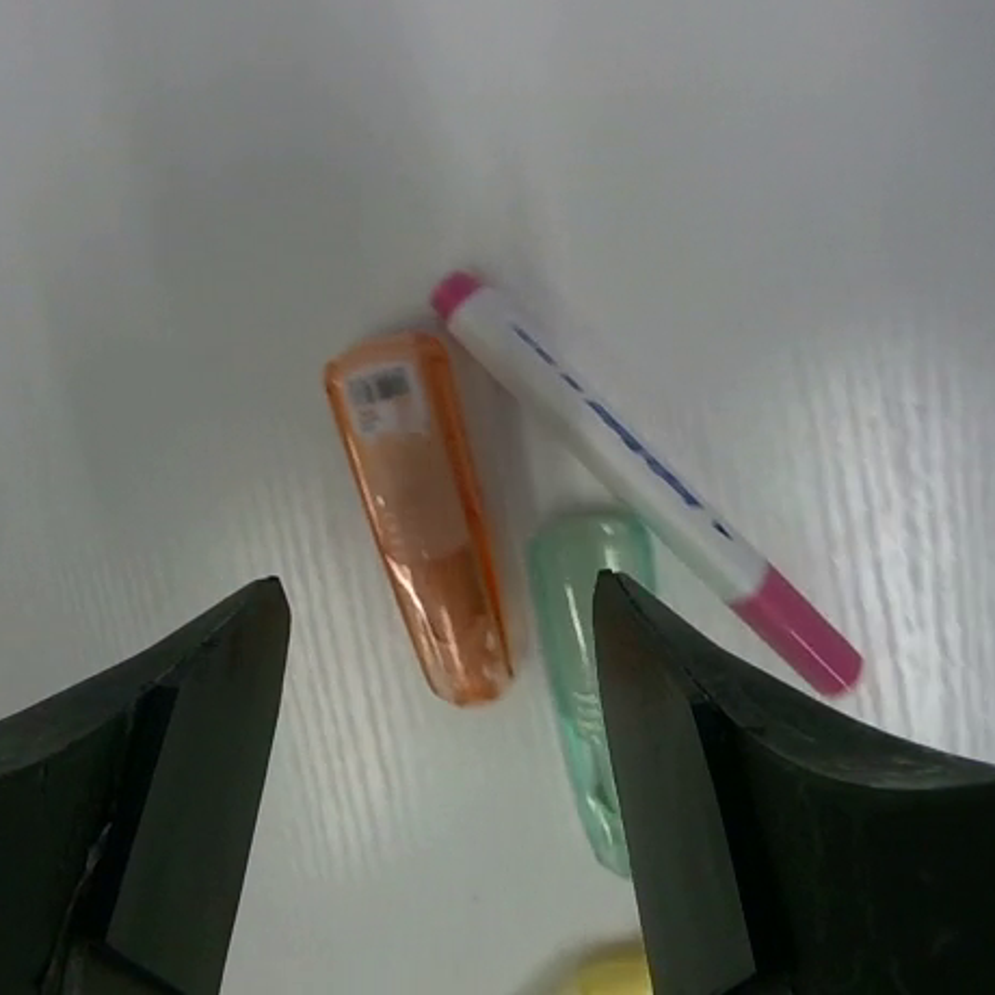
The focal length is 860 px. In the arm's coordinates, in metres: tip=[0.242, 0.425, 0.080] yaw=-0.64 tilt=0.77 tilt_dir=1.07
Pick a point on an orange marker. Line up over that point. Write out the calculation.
Orange marker: pixel (422, 513)
Spot straight below the gripper: (468, 551)
Offset right in the image ≈ -0.011 m
Offset up in the image ≈ 0.008 m
Image right, in the arm's axes = (cos(yaw), sin(yaw)) = (cos(-0.64), sin(-0.64)) = (0.802, -0.597)
Image up, in the arm's axes = (-sin(yaw), cos(yaw)) = (0.597, 0.802)
Move = offset right × image right + offset up × image up = -0.011 × (0.802, -0.597) + 0.008 × (0.597, 0.802) = (-0.004, 0.013) m
Target = tip + move = (0.242, 0.425) + (-0.004, 0.013) = (0.238, 0.438) m
Distance to move = √((-0.004)² + 0.013²) = 0.014 m
Lined up before the move (within 0.02 m)? 0.014 < 0.02, so yes
